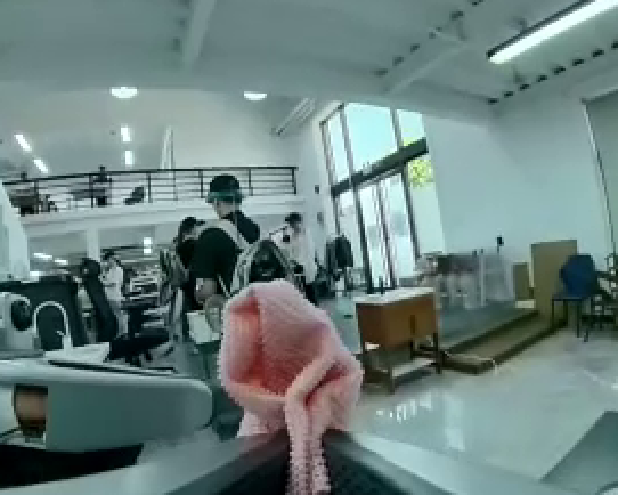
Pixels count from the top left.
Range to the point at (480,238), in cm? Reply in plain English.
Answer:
The range from the camera to the point at (480,238) is 452.3 cm.
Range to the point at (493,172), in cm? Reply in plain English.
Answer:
The range from the camera to the point at (493,172) is 428.5 cm.
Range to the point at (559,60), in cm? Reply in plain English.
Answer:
The range from the camera to the point at (559,60) is 305.3 cm.
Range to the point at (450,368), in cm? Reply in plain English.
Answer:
The range from the camera to the point at (450,368) is 284.8 cm.
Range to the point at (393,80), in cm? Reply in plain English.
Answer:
The range from the camera to the point at (393,80) is 312.7 cm.
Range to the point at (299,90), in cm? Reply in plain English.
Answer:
The range from the camera to the point at (299,90) is 292.1 cm.
